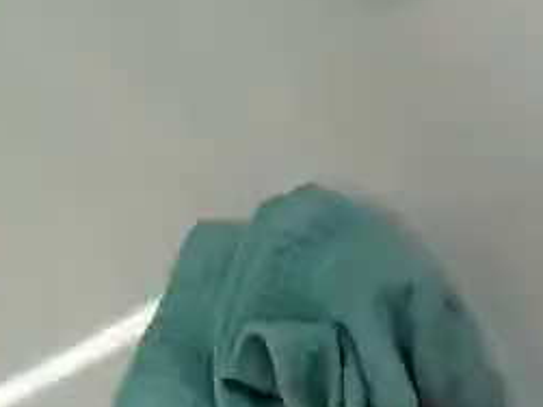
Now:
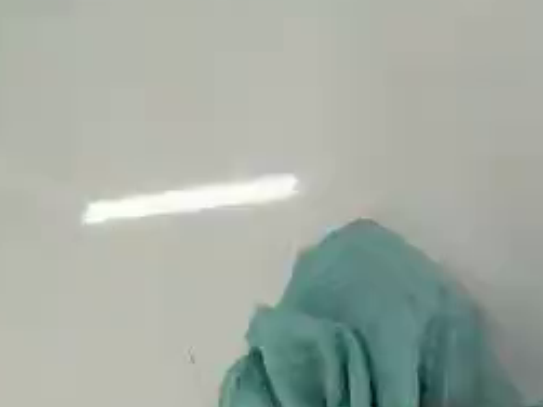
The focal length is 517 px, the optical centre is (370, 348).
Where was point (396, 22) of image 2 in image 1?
out of view
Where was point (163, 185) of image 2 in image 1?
out of view
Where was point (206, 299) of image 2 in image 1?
out of view
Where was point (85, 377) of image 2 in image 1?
out of view
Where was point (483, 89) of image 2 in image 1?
out of view
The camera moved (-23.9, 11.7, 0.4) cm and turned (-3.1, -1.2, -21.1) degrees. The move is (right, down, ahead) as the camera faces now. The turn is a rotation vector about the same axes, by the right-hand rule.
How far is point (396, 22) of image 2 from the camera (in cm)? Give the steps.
Match in image 1: out of view, so can't triangulate
Depth ≈ 27.6 cm
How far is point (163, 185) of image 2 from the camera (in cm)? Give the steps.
Match in image 1: out of view, so can't triangulate
Depth ≈ 30.9 cm
